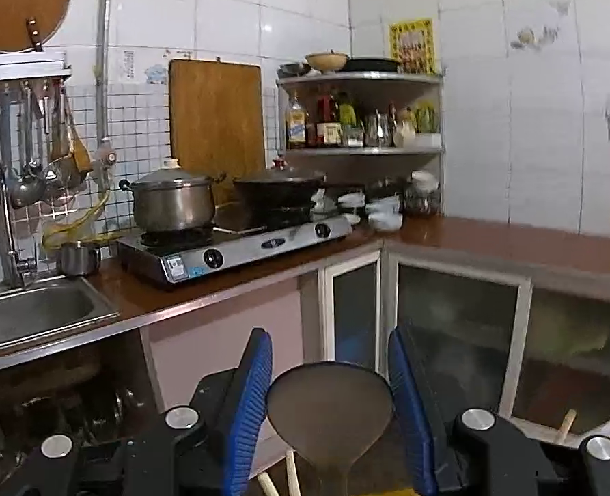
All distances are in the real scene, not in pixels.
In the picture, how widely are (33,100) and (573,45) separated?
6.427 ft

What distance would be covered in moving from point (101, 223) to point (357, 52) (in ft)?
5.037

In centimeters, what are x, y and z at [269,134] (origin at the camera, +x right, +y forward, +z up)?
(-15.6, 178.2, 48.7)

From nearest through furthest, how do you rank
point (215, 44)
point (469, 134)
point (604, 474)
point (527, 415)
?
point (604, 474)
point (527, 415)
point (215, 44)
point (469, 134)

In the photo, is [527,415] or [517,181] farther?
[517,181]

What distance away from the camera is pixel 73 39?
112.1 centimetres

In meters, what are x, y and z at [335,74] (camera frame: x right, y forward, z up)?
(0.119, 1.648, 0.717)

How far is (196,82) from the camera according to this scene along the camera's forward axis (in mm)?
1471

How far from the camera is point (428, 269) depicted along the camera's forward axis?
1383 millimetres

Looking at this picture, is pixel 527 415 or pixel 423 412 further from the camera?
pixel 527 415

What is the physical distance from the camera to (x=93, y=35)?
3.833ft

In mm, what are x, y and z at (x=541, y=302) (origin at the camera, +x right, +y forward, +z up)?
(709, 1126, -171)

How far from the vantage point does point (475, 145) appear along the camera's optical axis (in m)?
1.715

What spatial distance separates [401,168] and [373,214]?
42.6 centimetres

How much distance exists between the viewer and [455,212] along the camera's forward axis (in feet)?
6.082

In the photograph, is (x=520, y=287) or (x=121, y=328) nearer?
(x=121, y=328)

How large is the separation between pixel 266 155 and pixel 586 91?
1377 mm

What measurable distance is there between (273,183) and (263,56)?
719 millimetres

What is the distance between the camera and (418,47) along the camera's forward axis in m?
1.804

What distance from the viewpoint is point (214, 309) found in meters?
1.075

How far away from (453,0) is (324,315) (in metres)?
1.508

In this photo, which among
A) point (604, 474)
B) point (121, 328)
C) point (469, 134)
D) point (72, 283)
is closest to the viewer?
point (604, 474)

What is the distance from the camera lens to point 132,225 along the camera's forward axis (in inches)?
54.49
